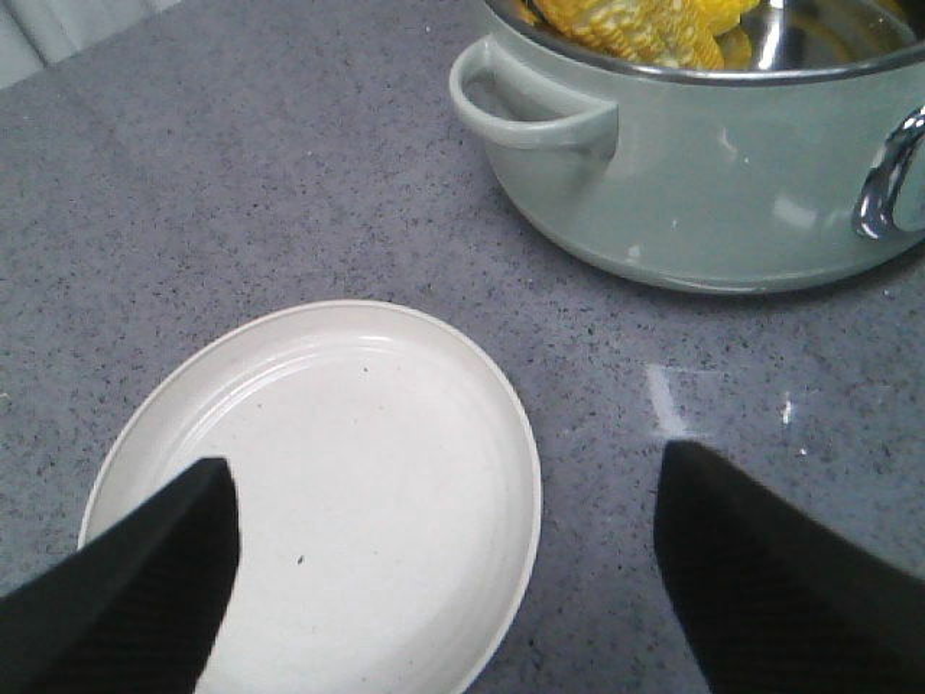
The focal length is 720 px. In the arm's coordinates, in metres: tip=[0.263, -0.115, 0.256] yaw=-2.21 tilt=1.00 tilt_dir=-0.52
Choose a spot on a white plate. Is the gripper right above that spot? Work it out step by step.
White plate: pixel (363, 477)
Where the gripper would land: (526, 676)
Gap right in the image: about -0.065 m
Gap up in the image: about 0.080 m
Image right, in the arm's axes = (cos(yaw), sin(yaw)) = (cos(-2.21), sin(-2.21)) = (-0.597, -0.803)
Image up, in the arm's axes = (-sin(yaw), cos(yaw)) = (0.803, -0.597)
Move = gap right * image right + gap up * image up = -0.065 * (-0.597, -0.803) + 0.080 * (0.803, -0.597) = (0.103, 0.004) m
Target = tip + move = (0.263, -0.115) + (0.103, 0.004) = (0.366, -0.111) m
Length of the move = sqrt(0.103^2 + 0.004^2) = 0.103 m
Lined up (within 0.02 m)? 0.103 >= 0.02, so no
